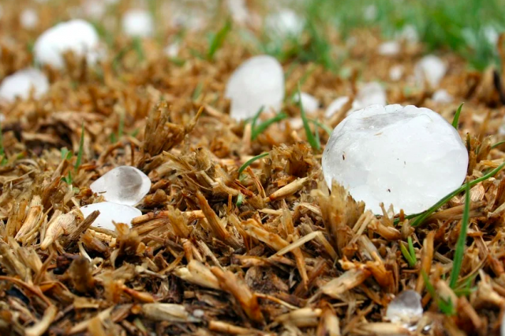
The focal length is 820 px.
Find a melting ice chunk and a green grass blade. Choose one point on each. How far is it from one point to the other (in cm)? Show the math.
Melting ice chunk: pixel (395, 156), depth: about 23.7 cm
Green grass blade: pixel (461, 241), depth: about 22.2 cm
Offset across the image: about 2.8 cm
Depth offset = 23.7 - 22.2 = 1.5 cm
Total distance = sqrt(offset across the image^2 + depth offset^2) = sqrt(2.8^2 + 1.5^2) = 3.2 cm
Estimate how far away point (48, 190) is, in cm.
26.9
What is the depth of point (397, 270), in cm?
23.1
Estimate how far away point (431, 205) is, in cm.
24.0
